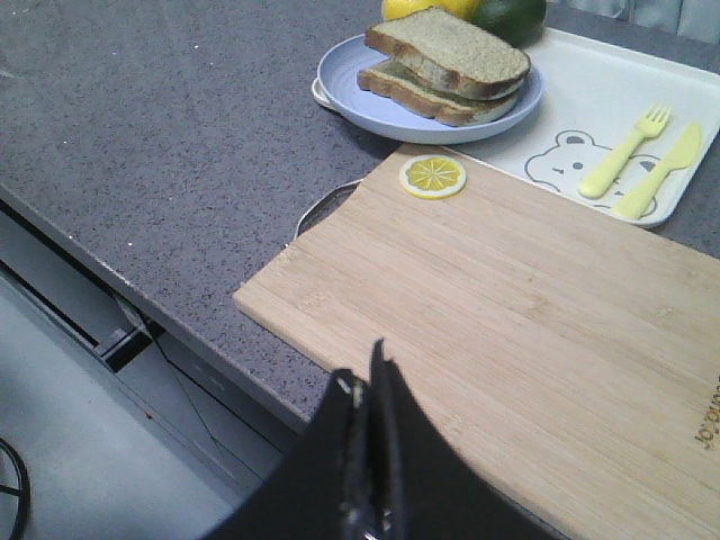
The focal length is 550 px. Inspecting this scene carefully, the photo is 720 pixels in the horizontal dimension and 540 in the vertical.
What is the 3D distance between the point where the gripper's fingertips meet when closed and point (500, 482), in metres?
0.232

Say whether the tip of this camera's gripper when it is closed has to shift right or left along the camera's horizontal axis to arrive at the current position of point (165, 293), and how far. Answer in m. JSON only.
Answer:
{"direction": "left", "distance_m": 0.153}

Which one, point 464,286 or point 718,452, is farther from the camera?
point 464,286

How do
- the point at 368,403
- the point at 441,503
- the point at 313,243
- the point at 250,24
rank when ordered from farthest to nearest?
the point at 250,24
the point at 313,243
the point at 368,403
the point at 441,503

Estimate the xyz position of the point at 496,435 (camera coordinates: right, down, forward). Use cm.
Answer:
(8.3, 10.6, 33.0)

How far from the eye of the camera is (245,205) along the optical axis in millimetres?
500

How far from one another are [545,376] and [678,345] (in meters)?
0.092

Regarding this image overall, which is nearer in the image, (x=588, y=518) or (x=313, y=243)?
(x=588, y=518)

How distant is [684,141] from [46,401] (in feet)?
4.643

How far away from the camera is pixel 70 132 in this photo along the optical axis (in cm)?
58.9

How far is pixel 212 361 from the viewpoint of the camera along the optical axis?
416mm

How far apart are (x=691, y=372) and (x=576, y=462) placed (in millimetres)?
101

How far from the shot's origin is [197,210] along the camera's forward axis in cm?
49.7

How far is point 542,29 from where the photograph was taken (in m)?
0.667

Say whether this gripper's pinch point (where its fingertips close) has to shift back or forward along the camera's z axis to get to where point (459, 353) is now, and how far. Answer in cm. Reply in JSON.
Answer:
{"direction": "forward", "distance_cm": 25.1}

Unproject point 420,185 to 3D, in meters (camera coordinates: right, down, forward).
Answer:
(0.055, -0.062, 0.476)

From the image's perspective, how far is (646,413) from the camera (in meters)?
0.334

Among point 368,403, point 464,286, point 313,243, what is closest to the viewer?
point 368,403

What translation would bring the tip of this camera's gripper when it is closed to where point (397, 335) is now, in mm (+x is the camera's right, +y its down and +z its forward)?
(25, 22, 263)

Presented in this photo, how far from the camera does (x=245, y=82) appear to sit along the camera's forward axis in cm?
64.0

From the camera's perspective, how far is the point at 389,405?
0.094m

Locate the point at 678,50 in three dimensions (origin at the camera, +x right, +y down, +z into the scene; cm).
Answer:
(37.2, -23.9, 64.5)

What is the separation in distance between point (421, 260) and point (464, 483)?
1.166ft

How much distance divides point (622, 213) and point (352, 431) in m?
0.436

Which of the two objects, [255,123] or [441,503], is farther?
[255,123]

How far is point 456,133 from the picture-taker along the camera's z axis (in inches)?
19.14

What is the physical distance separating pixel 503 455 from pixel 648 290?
0.551 feet
